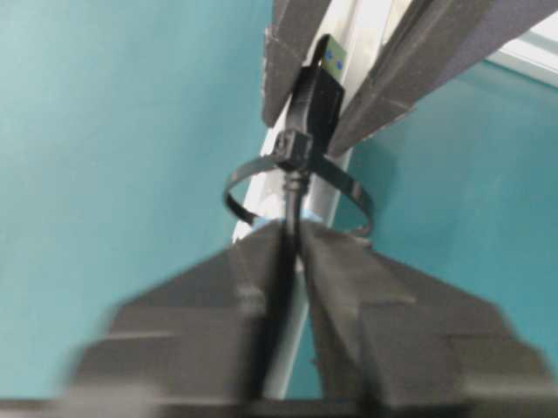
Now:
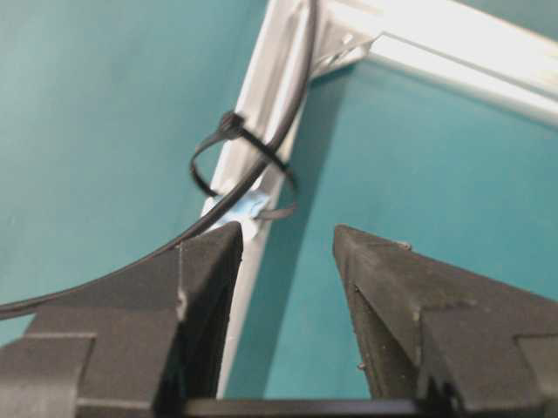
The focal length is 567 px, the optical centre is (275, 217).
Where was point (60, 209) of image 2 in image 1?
[57, 223]
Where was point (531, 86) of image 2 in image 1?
out of view
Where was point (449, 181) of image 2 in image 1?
[536, 192]
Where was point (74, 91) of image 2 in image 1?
[78, 72]
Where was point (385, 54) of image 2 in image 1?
hidden
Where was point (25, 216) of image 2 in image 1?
[14, 231]
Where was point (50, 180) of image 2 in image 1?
[45, 186]
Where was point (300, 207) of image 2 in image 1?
[353, 224]
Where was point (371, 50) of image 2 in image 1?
hidden
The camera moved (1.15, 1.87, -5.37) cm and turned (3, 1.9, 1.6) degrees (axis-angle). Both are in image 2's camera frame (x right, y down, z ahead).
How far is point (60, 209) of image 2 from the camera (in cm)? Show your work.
Match in image 1: (57, 223)
Lens distortion: small
Without the rotation = (57, 223) rotated by (-3, -1.9, -1.6) degrees = (35, 259)
Shift in y = 259 - 209 = 50 px
Pixels from centre = 259 - 217 = 42 px
Depth = (focal length * move down - pixels from centre * move ahead) / shift = (567 * 1.87 - 42 * (-5.37)) / 50 = (1060.29 - (-225.54)) / 50 = 1285.83 / 50 = 25.7 cm
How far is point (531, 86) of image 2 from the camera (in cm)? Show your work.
Match in image 1: out of view, so can't triangulate
Depth by eye ≈ 31.5 cm
